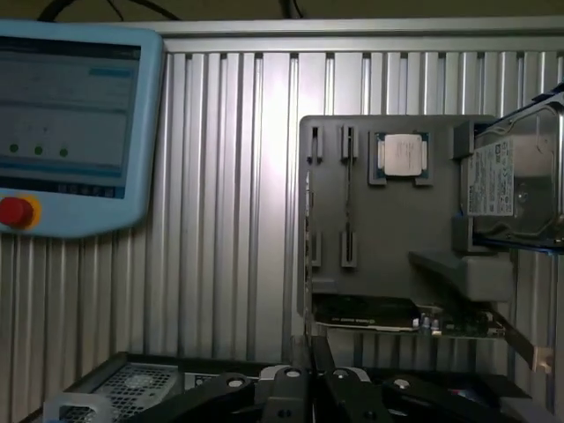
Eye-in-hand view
> Using depth, how far is the silver hard drive seen at [516, 176] from the tray seen at [387, 256]? [inches]
6 in
> How far is the processor chip seen at [404, 156] from me, looking through this camera? [inches]
14 in
> If I'm looking through this camera, how far away is the silver hard drive seen at [516, 176]? [inches]
10 in
> So which is further, the spot at pixel [350, 328] or the blue teach pendant seen at [70, 131]?
the blue teach pendant seen at [70, 131]
> What's the depth to the tray seen at [387, 256]? [inches]
14 in
> Given the spot at pixel [152, 394] and the spot at pixel [340, 107], return the one farther from the camera.
the spot at pixel [340, 107]
> Could you work out the distance between the spot at pixel [372, 370] and the blue teach pendant seen at [70, 131]? [inches]
16 in
